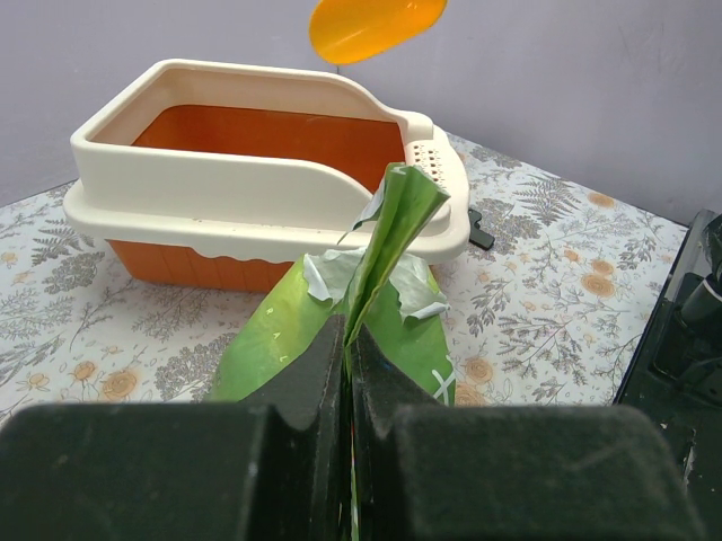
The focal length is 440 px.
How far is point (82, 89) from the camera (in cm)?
60.8
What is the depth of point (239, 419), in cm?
3.3
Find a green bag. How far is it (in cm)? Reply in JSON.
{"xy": [289, 318], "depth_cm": 20.4}
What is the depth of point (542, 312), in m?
0.50
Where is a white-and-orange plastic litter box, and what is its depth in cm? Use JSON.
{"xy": [223, 171], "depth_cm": 36.7}
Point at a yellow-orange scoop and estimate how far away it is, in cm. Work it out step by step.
Pixel: (350, 30)
Edge pixels: (309, 32), (421, 32)
Size in the image = 421 - 309 = 112 px
Actual size ~ 9.4 cm
Distance = focal length * actual size / size in the image = 440 * 9.4 / 112 = 36.9 cm
